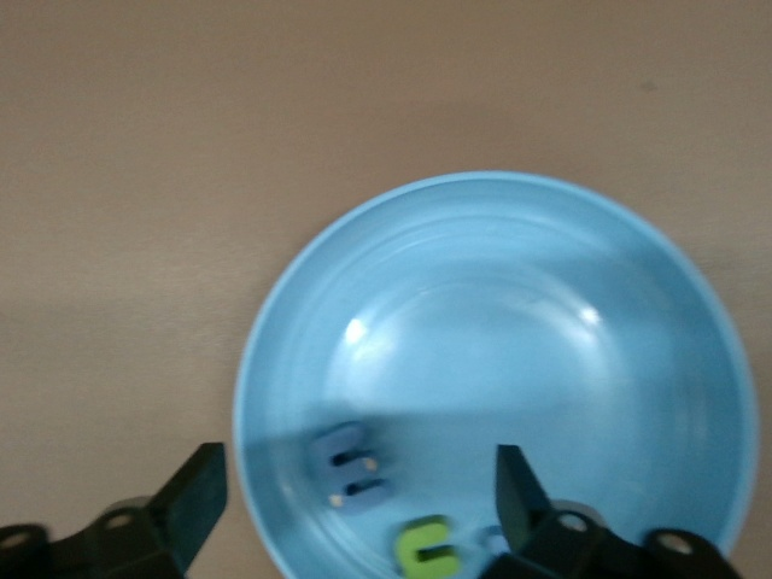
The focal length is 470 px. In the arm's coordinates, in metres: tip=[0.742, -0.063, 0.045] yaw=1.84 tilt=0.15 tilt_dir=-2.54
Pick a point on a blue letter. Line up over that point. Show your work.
Blue letter: pixel (351, 463)
Going straight down, the gripper lands at: (371, 441)
Error right in the picture ~ -0.007 m
Error up in the picture ~ -0.007 m
Picture right, in the arm's axes = (cos(yaw), sin(yaw)) = (cos(1.84), sin(1.84)) = (-0.266, 0.964)
Picture up, in the arm's axes = (-sin(yaw), cos(yaw)) = (-0.964, -0.266)
Move = error right * picture right + error up * picture up = -0.007 * (-0.266, 0.964) + (-0.007) * (-0.964, -0.266) = (0.009, -0.005) m
Target = tip + move = (0.742, -0.063) + (0.009, -0.005) = (0.751, -0.068) m
Distance to move = sqrt(0.009**2 + (-0.005)**2) = 0.010 m
Lined up to begin with (within 0.02 m)? 0.010 < 0.02, so yes
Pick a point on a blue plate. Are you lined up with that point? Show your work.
Blue plate: pixel (507, 363)
Going straight down, the gripper lands at: (371, 441)
Error right in the picture ~ 0.060 m
Error up in the picture ~ 0.033 m
Picture right, in the arm's axes = (cos(yaw), sin(yaw)) = (cos(1.84), sin(1.84)) = (-0.266, 0.964)
Picture up, in the arm's axes = (-sin(yaw), cos(yaw)) = (-0.964, -0.266)
Move = error right * picture right + error up * picture up = 0.060 * (-0.266, 0.964) + 0.033 * (-0.964, -0.266) = (-0.048, 0.049) m
Target = tip + move = (0.742, -0.063) + (-0.048, 0.049) = (0.694, -0.014) m
Distance to move = sqrt((-0.048)**2 + 0.049**2) = 0.069 m
Lined up (within 0.02 m)? 0.069 >= 0.02, so no
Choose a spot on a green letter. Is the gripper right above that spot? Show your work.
Green letter: pixel (425, 547)
Going straight down, the gripper lands at: (371, 441)
Error right in the picture ~ 0.023 m
Error up in the picture ~ -0.044 m
Picture right, in the arm's axes = (cos(yaw), sin(yaw)) = (cos(1.84), sin(1.84)) = (-0.266, 0.964)
Picture up, in the arm's axes = (-sin(yaw), cos(yaw)) = (-0.964, -0.266)
Move = error right * picture right + error up * picture up = 0.023 * (-0.266, 0.964) + (-0.044) * (-0.964, -0.266) = (0.036, 0.034) m
Target = tip + move = (0.742, -0.063) + (0.036, 0.034) = (0.778, -0.029) m
Distance to move = sqrt(0.036**2 + 0.034**2) = 0.050 m
Lined up (within 0.02 m)? 0.050 >= 0.02, so no
